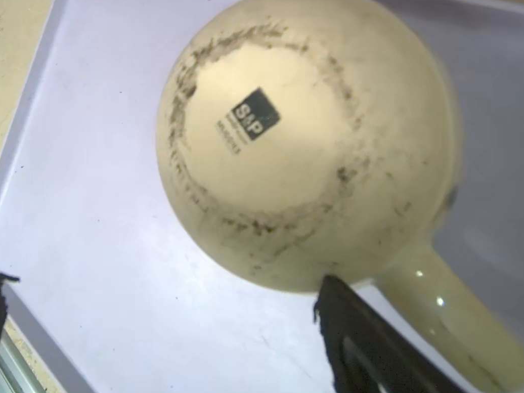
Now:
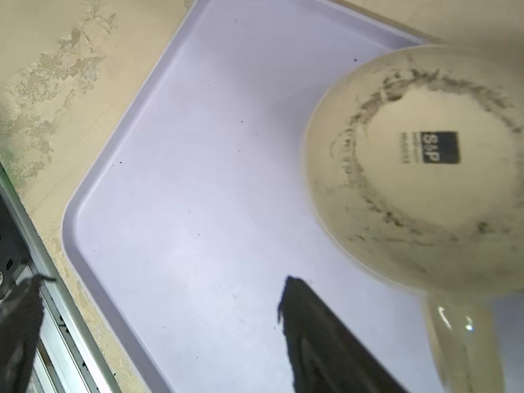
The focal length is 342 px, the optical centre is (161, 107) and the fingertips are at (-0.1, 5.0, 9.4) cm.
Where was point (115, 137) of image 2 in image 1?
[11, 142]
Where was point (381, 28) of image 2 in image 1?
out of view
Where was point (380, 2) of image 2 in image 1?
out of view
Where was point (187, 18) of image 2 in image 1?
[55, 0]
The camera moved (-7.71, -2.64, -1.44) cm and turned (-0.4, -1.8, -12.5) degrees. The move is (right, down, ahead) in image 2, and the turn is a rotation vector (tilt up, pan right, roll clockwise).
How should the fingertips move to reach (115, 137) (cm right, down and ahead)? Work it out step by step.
Same point in image 1: (11, 142)
Lens distortion: small
Without the rotation = (11, 142) rotated by (0.4, 1.8, 12.5) degrees = (20, 107)
Parallax in x = 20 - 115 = -95 px
Pixels from centre = 20 - 161 = -141 px
Depth = (focal length * move right - pixels from centre * move ahead) / parallax = (342 * (-7.71) - (-141) * (-1.44)) / (-95) = (-2636.82 - 203.04) / (-95) = -2839.86 / (-95) = 29.9 cm
Right of the camera = (x - centre x) * depth / focal length = (115 - 161) * 29.9 / 342 = -4.0 cm
Down from the camera = (y - centre y) * depth / focal length = (137 - 107) * 29.9 / 342 = 2.6 cm
From the fingertips = (right, down, depth) - fingertips = (-4.0, 2.6, 29.9) - (-0.1, 5.0, 9.4) = (-3.9, -2.4, 20.5) cm
Between the fingers? no
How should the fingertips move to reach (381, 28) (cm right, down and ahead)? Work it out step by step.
Same point in image 1: out of view, so can't triangulate
Depth ≈ 21.0 cm
Right of the camera ≈ 13.5 cm
Down from the camera ≈ -4.6 cm
From the fingertips = (right, down, depth) - fingertips = (13.5, -4.6, 21.0) - (-0.1, 5.0, 9.4) = (13.6, -9.6, 11.6) cm
Between the fingers? no
